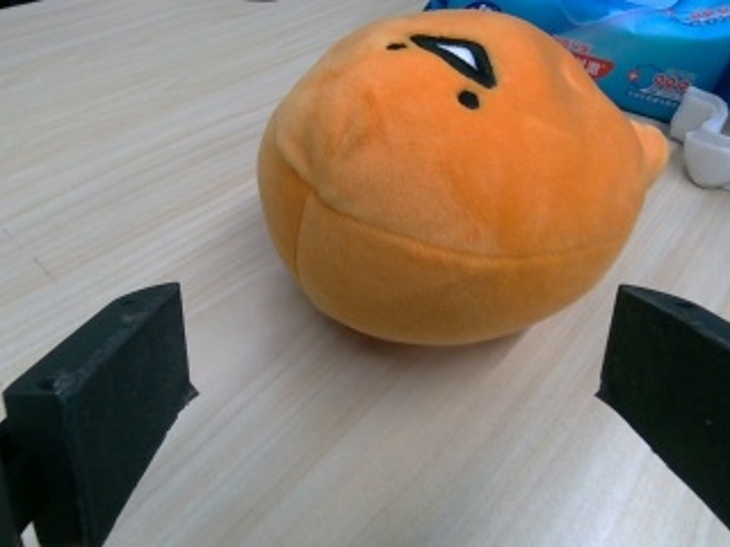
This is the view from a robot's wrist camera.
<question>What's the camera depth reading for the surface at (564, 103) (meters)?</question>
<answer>0.141 metres.</answer>
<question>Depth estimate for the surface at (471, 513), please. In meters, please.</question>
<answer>0.155 metres.</answer>
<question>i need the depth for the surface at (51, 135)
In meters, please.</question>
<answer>0.264 metres.</answer>
